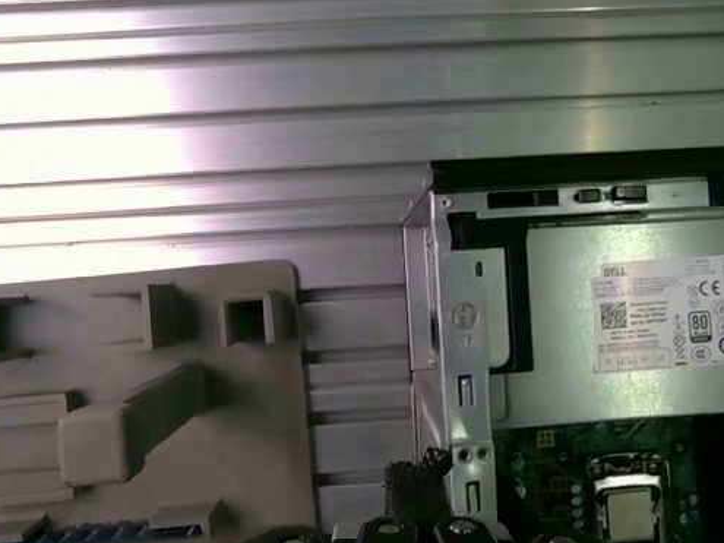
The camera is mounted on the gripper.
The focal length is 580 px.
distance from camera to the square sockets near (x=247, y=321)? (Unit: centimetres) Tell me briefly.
The square sockets near (x=247, y=321) appears at a camera distance of 36.2 centimetres.
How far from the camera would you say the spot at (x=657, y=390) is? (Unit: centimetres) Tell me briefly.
The range from the camera to the spot at (x=657, y=390) is 22.1 centimetres.
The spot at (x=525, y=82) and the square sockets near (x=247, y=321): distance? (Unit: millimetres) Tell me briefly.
The distance separating the spot at (x=525, y=82) and the square sockets near (x=247, y=321) is roughly 239 millimetres.
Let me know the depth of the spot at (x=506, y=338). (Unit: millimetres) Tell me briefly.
The camera is separated from the spot at (x=506, y=338) by 209 millimetres.
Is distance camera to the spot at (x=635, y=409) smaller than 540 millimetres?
Yes
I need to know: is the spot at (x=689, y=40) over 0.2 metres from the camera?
Yes
